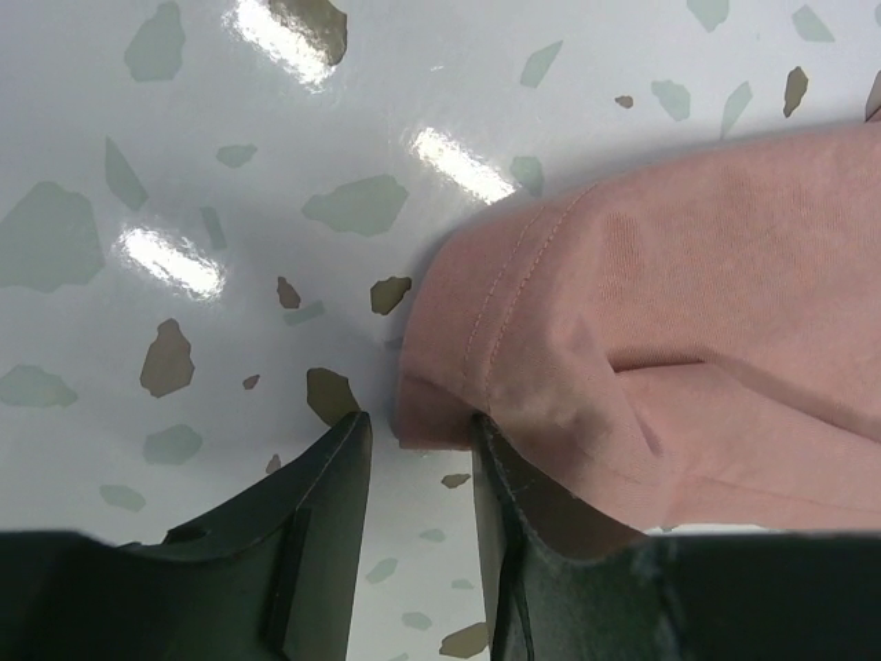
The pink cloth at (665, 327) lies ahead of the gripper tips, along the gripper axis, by 25 mm.
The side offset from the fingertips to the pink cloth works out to 71 mm to the right.
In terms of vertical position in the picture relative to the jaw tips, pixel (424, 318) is further up.
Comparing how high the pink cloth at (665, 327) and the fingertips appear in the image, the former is higher.
